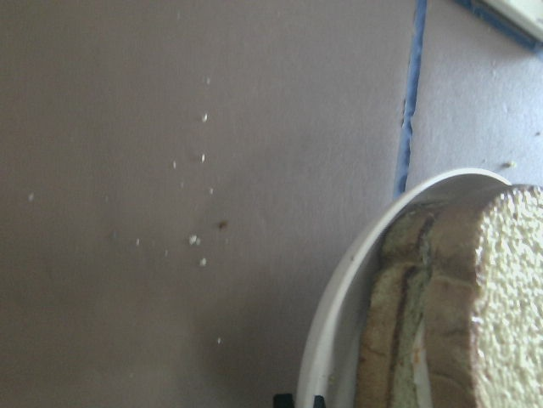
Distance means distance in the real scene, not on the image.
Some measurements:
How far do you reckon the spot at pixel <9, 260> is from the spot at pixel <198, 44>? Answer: 12.6 centimetres
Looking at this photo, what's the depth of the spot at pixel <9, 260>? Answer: I'd estimate 15.1 centimetres.
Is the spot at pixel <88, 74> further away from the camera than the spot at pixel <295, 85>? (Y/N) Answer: N
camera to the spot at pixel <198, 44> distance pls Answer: Estimated at 19.2 centimetres.
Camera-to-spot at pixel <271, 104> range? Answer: It's roughly 20.8 centimetres from the lens.
